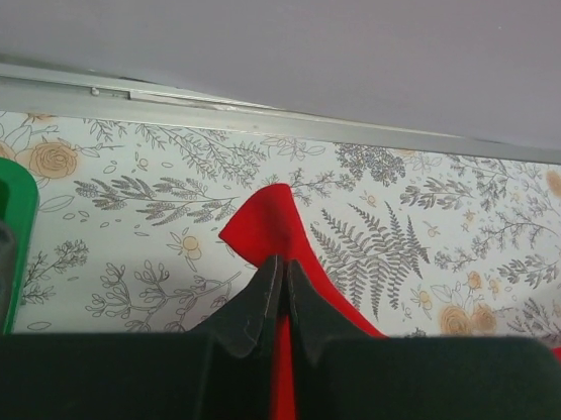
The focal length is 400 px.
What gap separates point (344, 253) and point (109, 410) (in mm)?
311

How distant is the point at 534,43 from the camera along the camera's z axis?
335 millimetres

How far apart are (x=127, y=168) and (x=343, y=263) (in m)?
0.182

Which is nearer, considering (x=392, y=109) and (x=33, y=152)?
(x=33, y=152)

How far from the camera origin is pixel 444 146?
443 millimetres

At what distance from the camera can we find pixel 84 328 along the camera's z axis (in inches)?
9.26

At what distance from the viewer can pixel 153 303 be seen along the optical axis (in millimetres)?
256

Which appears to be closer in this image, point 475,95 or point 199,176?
point 199,176

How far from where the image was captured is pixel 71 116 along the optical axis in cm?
27.7

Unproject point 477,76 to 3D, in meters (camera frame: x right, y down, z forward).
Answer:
(0.185, -0.126, 0.370)

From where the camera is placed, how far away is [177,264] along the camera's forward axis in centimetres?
27.2

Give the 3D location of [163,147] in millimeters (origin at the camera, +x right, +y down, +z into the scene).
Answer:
(-87, -46, 298)

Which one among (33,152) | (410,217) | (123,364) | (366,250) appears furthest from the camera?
(410,217)

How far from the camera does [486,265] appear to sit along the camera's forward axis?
40.3 cm

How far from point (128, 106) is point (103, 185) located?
6.8 centimetres

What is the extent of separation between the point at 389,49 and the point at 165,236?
0.228 m

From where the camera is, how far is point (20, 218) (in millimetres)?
185

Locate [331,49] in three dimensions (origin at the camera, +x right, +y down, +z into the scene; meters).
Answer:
(0.040, -0.125, 0.311)

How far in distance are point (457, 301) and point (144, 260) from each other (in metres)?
0.283

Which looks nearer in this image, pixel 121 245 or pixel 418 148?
pixel 121 245

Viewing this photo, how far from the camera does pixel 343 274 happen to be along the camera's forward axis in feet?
1.066

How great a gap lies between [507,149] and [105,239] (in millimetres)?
480

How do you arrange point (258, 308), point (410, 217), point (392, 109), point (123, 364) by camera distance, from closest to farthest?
point (123, 364)
point (258, 308)
point (410, 217)
point (392, 109)
